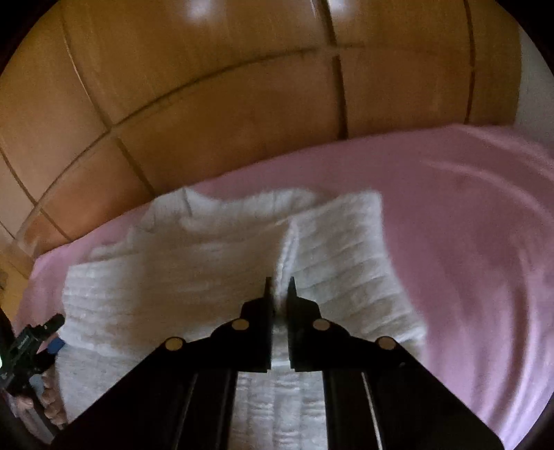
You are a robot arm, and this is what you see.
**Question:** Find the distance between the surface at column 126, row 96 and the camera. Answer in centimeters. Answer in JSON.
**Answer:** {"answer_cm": 24.6}

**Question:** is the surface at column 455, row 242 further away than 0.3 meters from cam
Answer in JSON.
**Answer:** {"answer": false}

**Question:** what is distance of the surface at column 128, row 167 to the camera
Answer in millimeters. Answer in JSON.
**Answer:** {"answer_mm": 351}

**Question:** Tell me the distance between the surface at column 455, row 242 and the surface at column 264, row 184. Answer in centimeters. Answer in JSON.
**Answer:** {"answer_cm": 25.7}

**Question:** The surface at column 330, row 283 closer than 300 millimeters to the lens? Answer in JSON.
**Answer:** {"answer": true}

